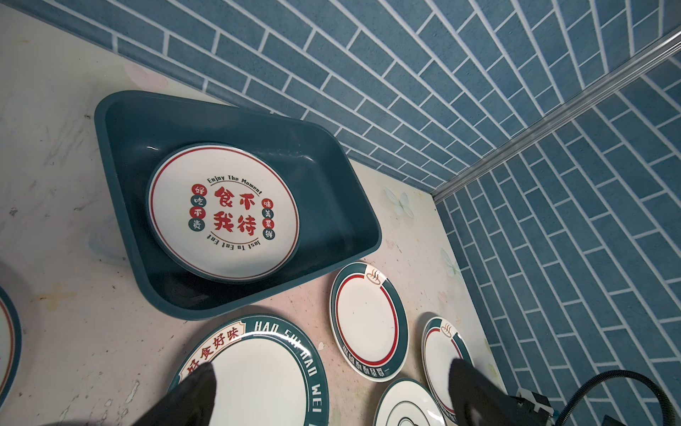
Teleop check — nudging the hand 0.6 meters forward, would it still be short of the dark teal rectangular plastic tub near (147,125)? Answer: No
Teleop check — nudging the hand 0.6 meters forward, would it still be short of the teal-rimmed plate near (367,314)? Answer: No
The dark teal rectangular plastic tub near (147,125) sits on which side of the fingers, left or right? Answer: left
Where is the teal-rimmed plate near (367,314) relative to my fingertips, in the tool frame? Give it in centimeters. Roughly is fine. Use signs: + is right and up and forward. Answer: [7, -22, 26]
